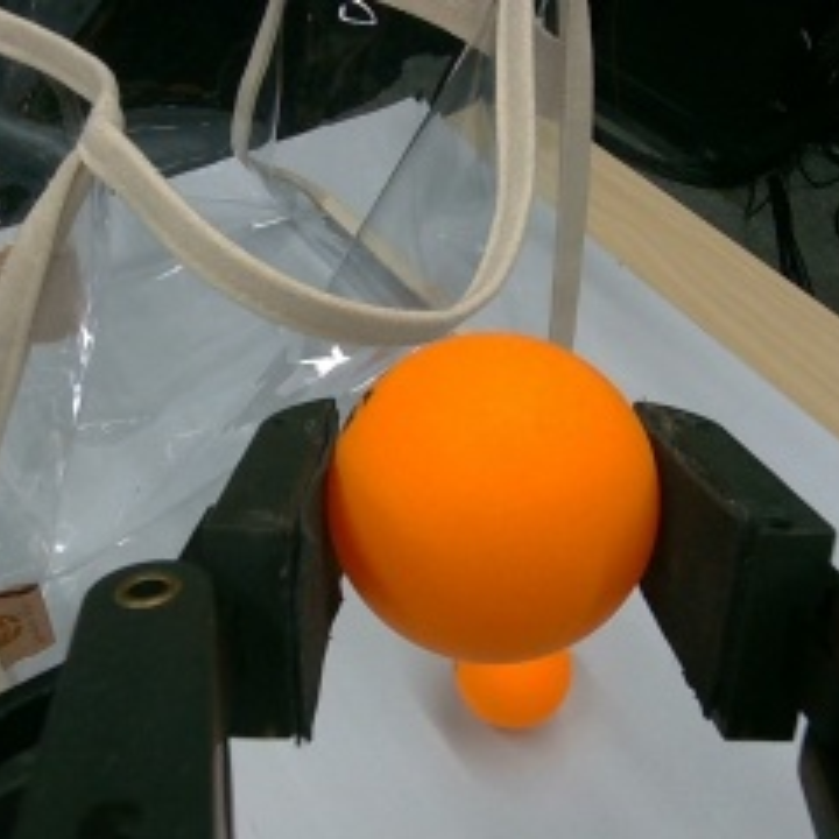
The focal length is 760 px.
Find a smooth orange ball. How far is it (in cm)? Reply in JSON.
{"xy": [512, 693], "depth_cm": 24.3}
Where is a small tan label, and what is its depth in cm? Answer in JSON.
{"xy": [12, 610], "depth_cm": 23.8}
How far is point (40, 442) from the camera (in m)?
0.332
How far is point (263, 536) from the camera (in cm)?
6.8
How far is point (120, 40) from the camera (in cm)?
34.4
